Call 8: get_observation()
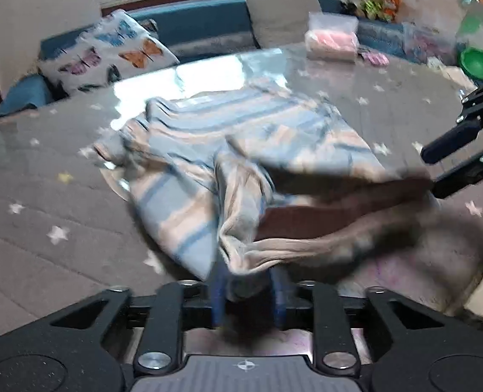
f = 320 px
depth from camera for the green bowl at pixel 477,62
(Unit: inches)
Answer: 55.7 inches
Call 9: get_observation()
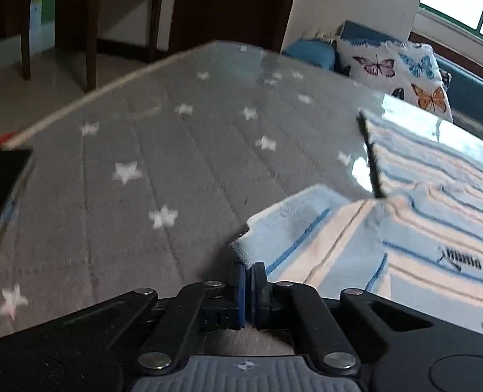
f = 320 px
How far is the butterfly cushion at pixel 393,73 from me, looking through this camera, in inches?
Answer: 54.7 inches
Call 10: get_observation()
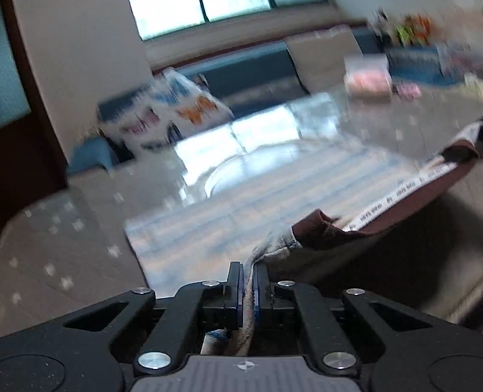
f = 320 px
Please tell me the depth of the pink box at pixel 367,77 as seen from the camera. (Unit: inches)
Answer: 29.0 inches
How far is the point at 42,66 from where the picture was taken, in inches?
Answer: 66.1 inches
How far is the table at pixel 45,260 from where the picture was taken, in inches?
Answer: 18.1 inches
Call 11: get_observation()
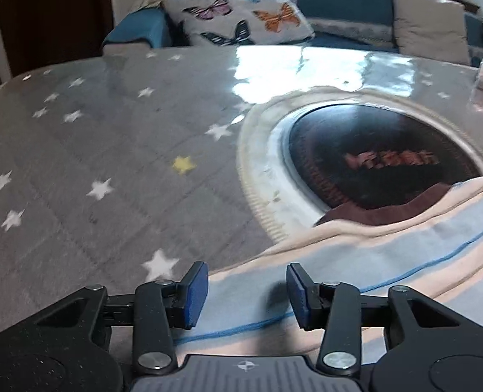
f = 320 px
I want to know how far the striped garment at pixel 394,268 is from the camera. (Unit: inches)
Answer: 7.7 inches
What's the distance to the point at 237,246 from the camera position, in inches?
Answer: 8.5 inches
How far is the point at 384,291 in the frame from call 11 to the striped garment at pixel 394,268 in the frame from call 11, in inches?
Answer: 0.8 inches
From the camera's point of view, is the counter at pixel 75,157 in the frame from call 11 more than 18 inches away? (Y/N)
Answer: N
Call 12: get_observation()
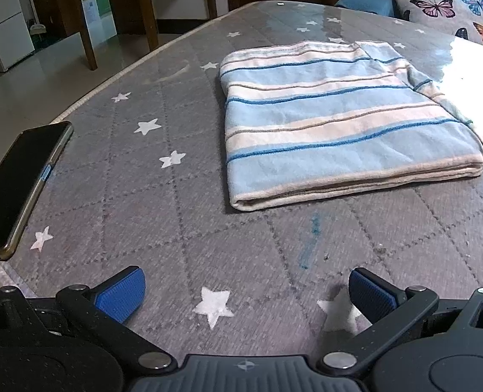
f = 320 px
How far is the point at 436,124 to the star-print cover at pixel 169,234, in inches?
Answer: 8.1 inches
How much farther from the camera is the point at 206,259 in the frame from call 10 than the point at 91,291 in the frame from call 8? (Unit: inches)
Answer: 5.0 inches
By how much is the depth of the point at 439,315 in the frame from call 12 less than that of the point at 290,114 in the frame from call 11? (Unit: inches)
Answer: 10.6 inches
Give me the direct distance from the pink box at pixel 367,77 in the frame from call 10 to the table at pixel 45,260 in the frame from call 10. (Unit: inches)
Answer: 32.4 inches
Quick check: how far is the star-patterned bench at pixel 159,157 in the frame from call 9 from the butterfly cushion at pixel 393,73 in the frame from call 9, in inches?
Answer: 59.4 inches
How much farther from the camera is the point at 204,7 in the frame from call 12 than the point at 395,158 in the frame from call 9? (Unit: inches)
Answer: 73.8 inches
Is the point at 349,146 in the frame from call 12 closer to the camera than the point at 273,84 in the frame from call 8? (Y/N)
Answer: Y
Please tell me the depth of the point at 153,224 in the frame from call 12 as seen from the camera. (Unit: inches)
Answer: 7.8 inches
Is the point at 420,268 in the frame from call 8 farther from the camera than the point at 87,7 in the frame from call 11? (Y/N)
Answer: N
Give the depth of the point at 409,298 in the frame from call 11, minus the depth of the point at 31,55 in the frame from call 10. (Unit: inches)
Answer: -60.2 inches
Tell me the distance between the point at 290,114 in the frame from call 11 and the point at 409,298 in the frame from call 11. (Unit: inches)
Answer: 11.5 inches
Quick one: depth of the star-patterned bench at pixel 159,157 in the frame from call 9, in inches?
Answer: 11.0 inches
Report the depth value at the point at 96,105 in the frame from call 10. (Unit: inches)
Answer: 76.3 inches
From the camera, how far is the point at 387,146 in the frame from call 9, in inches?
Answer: 14.9 inches
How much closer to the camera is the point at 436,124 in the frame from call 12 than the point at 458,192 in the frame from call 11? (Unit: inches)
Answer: 1.9 inches
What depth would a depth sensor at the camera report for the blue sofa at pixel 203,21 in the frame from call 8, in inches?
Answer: 70.2 inches
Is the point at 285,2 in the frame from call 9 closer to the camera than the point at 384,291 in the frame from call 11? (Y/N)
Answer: N
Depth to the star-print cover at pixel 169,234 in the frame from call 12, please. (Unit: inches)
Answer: 7.5 inches
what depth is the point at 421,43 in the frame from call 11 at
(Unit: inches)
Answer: 62.2 inches
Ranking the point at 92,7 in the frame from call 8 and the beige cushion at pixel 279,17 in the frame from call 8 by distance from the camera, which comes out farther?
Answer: the beige cushion at pixel 279,17 in the frame from call 8
